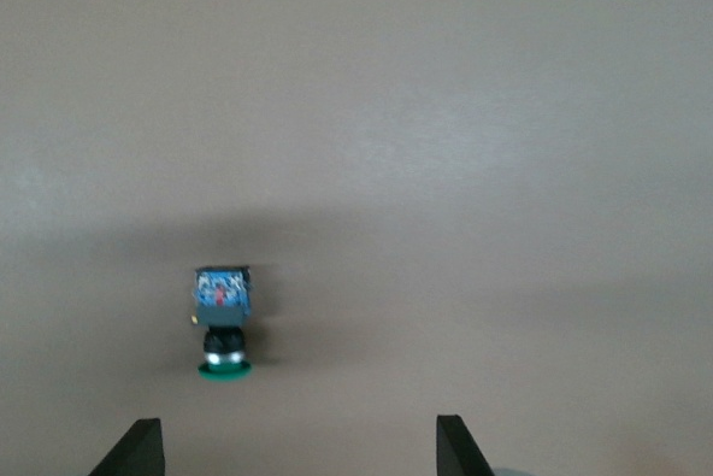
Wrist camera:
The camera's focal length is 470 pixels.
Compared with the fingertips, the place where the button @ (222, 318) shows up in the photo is higher.
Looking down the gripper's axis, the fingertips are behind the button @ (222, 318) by 154 millimetres.
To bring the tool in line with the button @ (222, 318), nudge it left.
